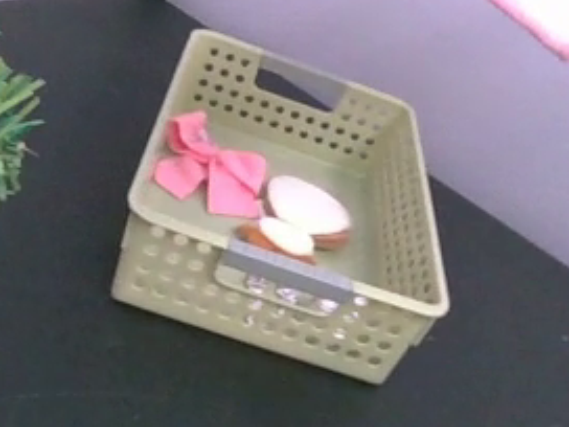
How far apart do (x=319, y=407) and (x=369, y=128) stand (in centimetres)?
30.8

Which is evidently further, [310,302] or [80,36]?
[80,36]

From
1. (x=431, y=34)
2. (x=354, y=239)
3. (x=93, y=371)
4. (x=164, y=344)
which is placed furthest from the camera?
(x=431, y=34)

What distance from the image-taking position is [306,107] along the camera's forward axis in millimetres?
749

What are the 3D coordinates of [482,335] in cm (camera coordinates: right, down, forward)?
(15.5, 9.6, 65.8)

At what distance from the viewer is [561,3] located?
27.2 cm

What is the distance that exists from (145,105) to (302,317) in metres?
0.306

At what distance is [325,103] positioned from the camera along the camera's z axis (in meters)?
0.765

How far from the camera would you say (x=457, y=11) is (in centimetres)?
83.5

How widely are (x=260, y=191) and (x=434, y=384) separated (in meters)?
0.212

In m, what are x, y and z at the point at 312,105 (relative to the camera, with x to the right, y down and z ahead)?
(0.026, -0.102, 0.774)

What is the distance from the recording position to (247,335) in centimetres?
54.3

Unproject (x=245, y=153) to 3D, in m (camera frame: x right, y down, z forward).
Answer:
(-0.033, -0.051, 0.701)

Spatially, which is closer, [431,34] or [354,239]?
[354,239]

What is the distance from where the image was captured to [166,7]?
934 mm

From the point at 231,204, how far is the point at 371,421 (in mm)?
210

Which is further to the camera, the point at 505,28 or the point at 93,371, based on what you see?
the point at 505,28

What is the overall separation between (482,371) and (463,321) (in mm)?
53

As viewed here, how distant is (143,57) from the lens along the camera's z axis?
0.820 metres

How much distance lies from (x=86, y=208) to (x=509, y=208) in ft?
1.525

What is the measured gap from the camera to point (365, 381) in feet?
1.855

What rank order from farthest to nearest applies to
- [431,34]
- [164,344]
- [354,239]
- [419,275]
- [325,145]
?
[431,34], [325,145], [354,239], [419,275], [164,344]

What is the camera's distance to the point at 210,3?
39.43 inches
